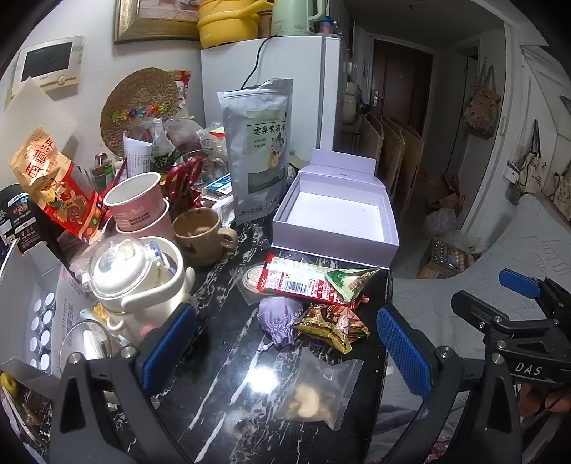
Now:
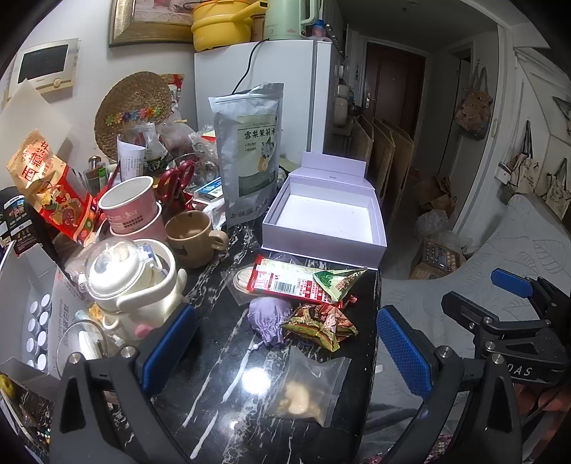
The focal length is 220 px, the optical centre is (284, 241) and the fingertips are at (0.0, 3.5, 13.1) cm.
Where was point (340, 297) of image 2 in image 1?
[352, 297]
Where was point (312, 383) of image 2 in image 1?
[323, 386]
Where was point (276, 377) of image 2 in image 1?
[286, 379]
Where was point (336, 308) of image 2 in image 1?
[348, 309]
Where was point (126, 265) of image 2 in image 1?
[132, 263]
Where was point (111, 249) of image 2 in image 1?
[116, 247]
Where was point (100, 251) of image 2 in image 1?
[104, 249]
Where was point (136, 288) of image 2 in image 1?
[142, 287]
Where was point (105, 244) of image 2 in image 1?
[110, 242]
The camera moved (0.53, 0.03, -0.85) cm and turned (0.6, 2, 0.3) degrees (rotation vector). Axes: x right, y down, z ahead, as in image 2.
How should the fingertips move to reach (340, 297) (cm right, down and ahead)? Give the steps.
Match in image 1: (352, 297)
Lens distortion: small
Without the rotation = (352, 297) rotated by (-0.6, -2, -0.3) degrees = (344, 299)
Shift in x = 344 − 340 = 4 px, too small to triangulate
Depth by eye ≈ 28.7 cm
Right of the camera ≈ 7.6 cm
Down from the camera ≈ 7.6 cm
From the fingertips = (right, down, depth) − fingertips = (7.6, 7.6, 28.7) − (0.0, 3.5, 13.1) = (7.6, 4.1, 15.6) cm
Would closing now pinch that exact spot? no
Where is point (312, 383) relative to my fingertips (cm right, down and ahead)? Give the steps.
Match in image 1: (323, 386)
Lens distortion: too large to triangulate
Depth by eye ≈ 21.3 cm
Right of the camera ≈ 3.2 cm
Down from the camera ≈ 16.3 cm
From the fingertips = (right, down, depth) − fingertips = (3.2, 16.3, 21.3) − (0.0, 3.5, 13.1) = (3.2, 12.8, 8.2) cm
Would closing now pinch that exact spot? no
